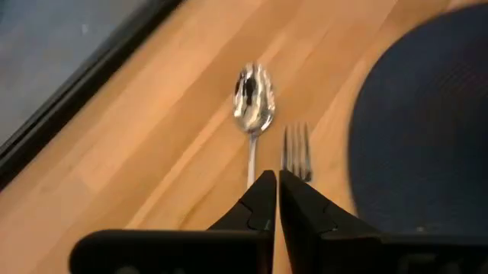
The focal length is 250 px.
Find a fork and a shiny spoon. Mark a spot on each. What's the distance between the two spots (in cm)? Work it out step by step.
Fork: pixel (297, 148), depth ≈ 23.4 cm
Shiny spoon: pixel (253, 98), depth ≈ 25.2 cm
Gap in the image plane ≈ 6.5 cm
Depth gap = 25.2 − 23.4 = 1.8 cm
Distance = √(gap in the image plane² + depth gap²) = √(6.5² + 1.8²) = 6.7 cm
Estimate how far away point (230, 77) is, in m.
0.278
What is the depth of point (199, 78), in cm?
28.3
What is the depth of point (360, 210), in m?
0.202
